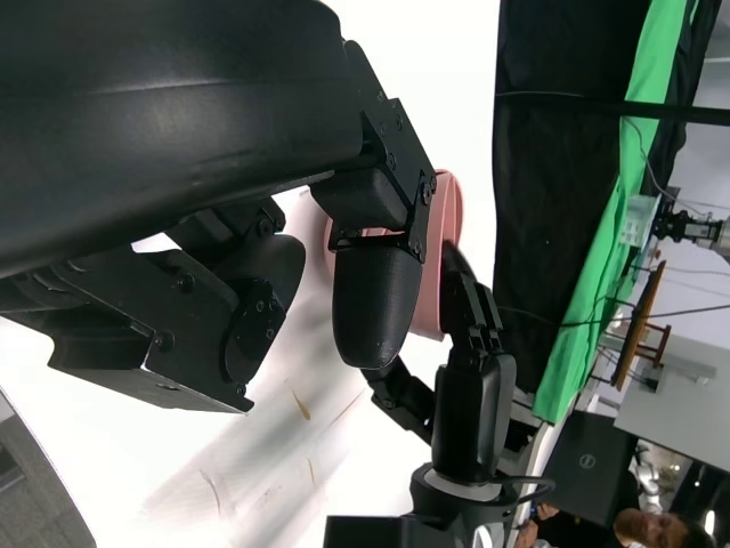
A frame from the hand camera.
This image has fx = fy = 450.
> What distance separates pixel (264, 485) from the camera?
The depth is 0.377 meters.
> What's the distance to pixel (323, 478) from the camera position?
Looks like 0.456 meters.
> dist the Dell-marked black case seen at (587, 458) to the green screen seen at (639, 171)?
I get 0.993 meters.
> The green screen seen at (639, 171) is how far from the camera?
Estimated at 0.953 meters.
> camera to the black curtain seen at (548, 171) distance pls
I'd say 0.936 meters.
